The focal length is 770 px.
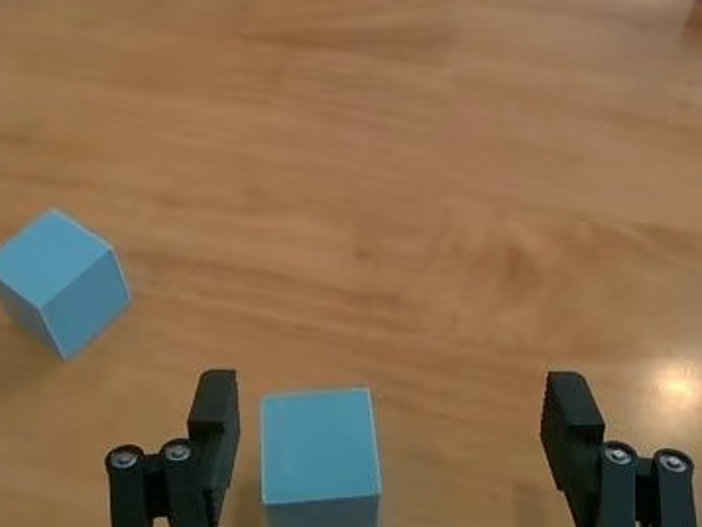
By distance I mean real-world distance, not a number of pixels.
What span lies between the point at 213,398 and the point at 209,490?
0.092 feet

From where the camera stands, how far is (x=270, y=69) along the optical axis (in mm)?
352

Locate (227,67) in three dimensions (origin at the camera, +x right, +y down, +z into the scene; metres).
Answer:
(-0.058, -0.091, 0.352)

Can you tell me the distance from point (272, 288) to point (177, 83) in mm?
126

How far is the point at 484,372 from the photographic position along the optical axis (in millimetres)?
254

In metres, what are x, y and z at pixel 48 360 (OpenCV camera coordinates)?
(-0.100, 0.032, 0.257)

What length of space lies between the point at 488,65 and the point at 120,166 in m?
0.17

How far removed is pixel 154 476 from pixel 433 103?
0.755 ft

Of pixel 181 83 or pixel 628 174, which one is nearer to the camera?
pixel 628 174

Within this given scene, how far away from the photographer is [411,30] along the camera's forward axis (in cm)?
37.1

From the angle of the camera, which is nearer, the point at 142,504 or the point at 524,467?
the point at 142,504

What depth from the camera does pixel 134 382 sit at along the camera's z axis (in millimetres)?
251

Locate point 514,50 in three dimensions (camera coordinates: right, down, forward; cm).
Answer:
(7.7, -10.1, 36.0)

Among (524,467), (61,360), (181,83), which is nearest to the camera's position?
(524,467)

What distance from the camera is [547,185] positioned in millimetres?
305

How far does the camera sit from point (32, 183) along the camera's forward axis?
30.7 cm

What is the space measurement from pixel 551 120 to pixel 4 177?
229mm

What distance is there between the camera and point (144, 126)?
1.076 ft

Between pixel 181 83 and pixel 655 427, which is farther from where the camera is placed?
pixel 181 83

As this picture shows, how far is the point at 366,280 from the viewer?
0.28m

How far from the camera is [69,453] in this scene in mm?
237

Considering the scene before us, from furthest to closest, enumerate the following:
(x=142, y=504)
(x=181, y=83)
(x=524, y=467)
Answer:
(x=181, y=83), (x=524, y=467), (x=142, y=504)

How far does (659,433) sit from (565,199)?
0.10 metres
